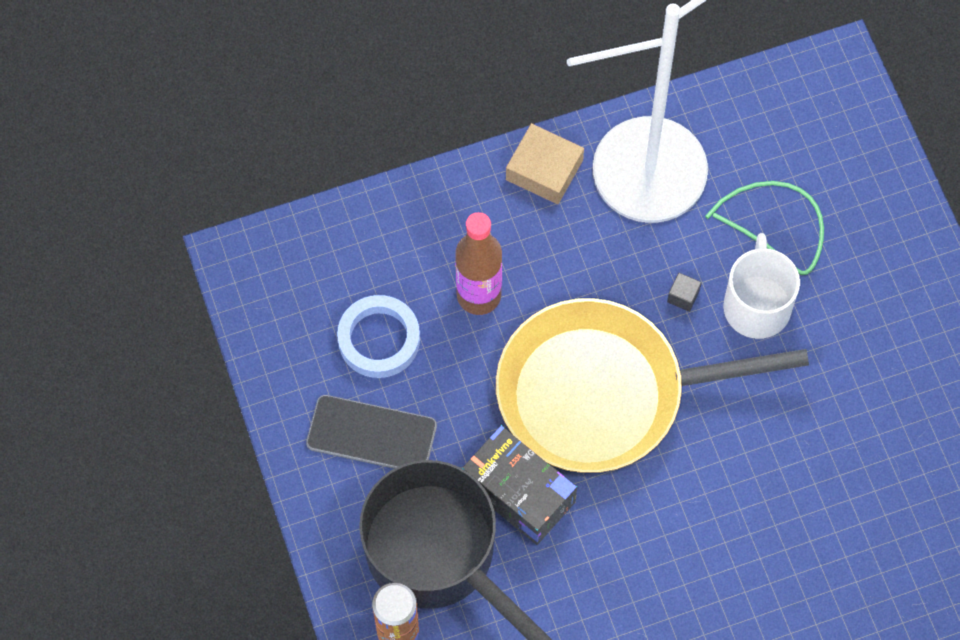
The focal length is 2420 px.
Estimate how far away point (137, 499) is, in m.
4.100
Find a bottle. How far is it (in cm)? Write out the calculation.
Location: (478, 267)
Opposite edges: (456, 264), (501, 264)
Size in the image = 501 - 456 = 45 px
Actual size ~ 5.8 cm
Depth = focal length * actual size / size in the image = 2420 * 5.8 / 45 = 311.9 cm
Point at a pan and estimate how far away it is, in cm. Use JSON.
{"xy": [601, 384], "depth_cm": 317.9}
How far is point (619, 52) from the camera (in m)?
2.908
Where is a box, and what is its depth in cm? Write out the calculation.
Location: (521, 485)
Opposite edges: (478, 450), (559, 518)
Size in the image = sqrt((559 - 478)**2 + (518 - 450)**2) = 106 px
Actual size ~ 13.5 cm
Depth = focal length * actual size / size in the image = 2420 * 13.5 / 106 = 308.2 cm
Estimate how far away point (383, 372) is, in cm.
317.1
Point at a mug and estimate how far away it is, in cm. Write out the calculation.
Location: (761, 292)
Opposite edges: (747, 336), (773, 251)
Size in the image = sqrt((773 - 747)**2 + (336 - 251)**2) = 89 px
Actual size ~ 11.7 cm
Depth = focal length * actual size / size in the image = 2420 * 11.7 / 89 = 318.1 cm
